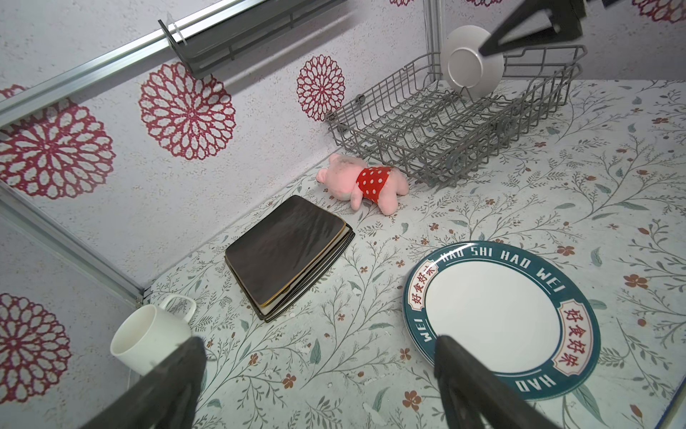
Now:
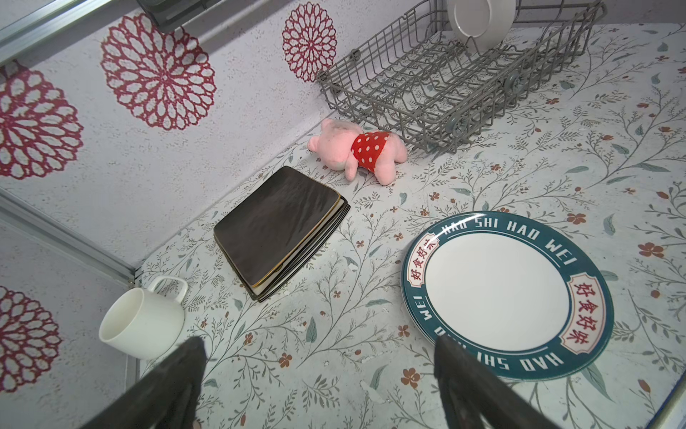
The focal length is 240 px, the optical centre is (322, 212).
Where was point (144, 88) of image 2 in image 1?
[172, 123]
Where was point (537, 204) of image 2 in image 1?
[529, 236]
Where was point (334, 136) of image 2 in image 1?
[340, 170]
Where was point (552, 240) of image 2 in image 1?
[542, 268]
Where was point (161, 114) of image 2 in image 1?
[185, 145]
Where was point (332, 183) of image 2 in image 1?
[338, 212]
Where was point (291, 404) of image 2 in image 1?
[294, 425]
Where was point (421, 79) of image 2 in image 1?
[421, 122]
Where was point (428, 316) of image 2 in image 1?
[428, 338]
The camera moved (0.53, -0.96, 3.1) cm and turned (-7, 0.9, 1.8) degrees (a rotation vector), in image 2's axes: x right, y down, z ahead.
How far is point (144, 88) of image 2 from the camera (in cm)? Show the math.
Match in image 1: (172, 123)
Lens distortion: small, but non-square pixels can throw off triangulation
Depth: about 51.4 cm
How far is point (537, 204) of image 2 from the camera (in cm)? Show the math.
Match in image 1: (529, 236)
Lens distortion: small
With the camera's turn undone = (529, 236) rotated by (7, -0.9, -1.8) degrees = (522, 200)
Parallax in x = 522 - 537 = -15 px
Pixels from centre = 522 - 322 = 200 px
Depth = (focal length * move right - pixels from centre * move ahead) / parallax = (240 * 0.53 - 200 * 3.1) / (-15) = (127.2 - 620) / (-15) = -492.8 / (-15) = 32.9 cm
